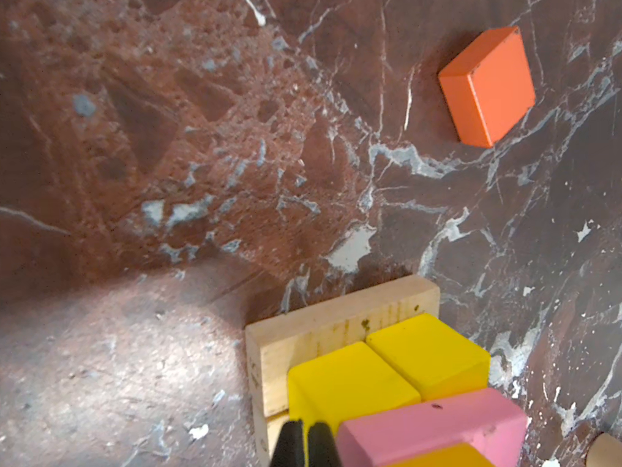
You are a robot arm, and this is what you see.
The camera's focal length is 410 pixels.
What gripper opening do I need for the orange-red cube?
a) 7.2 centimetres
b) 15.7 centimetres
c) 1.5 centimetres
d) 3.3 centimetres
d
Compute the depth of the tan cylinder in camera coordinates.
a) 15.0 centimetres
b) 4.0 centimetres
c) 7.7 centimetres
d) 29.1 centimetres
d
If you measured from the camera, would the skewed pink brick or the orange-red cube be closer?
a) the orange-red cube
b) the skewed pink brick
b
